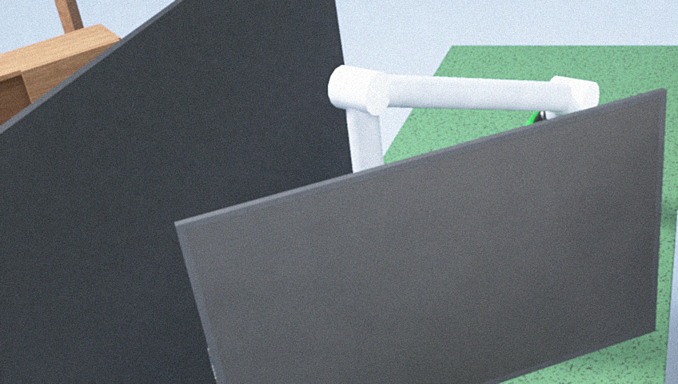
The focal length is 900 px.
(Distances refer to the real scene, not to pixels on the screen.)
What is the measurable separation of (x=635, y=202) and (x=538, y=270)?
0.14 meters

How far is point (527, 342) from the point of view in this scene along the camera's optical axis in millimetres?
1156

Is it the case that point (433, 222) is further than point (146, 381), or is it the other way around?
point (146, 381)

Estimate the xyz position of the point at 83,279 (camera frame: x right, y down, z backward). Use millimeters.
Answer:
(-459, 157, -1619)

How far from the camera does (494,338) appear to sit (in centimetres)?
113.6

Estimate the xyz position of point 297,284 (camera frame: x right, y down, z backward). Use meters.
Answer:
(-0.046, 0.103, -1.008)

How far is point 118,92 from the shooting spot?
1685 mm

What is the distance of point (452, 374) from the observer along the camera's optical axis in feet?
3.75

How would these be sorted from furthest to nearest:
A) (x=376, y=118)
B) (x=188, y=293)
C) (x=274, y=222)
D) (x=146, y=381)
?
(x=188, y=293), (x=146, y=381), (x=376, y=118), (x=274, y=222)

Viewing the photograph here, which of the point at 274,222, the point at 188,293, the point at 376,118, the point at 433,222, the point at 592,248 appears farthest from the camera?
the point at 188,293

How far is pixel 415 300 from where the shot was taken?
1069mm

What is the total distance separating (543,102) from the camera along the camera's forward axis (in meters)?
1.47

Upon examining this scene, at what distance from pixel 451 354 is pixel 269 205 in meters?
0.33

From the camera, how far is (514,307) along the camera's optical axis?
1.12 m

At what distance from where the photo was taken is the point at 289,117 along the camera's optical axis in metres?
2.41

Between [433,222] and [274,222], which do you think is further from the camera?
[433,222]

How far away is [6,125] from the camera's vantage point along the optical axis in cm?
142.8

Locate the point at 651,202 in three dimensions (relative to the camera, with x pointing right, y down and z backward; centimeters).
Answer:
(38.5, 1.2, -111.1)

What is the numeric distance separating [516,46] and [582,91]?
1067 mm

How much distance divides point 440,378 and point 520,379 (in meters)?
0.30

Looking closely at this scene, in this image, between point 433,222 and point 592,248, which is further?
point 592,248

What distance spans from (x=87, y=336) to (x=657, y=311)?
997mm

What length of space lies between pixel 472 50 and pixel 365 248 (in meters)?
1.63
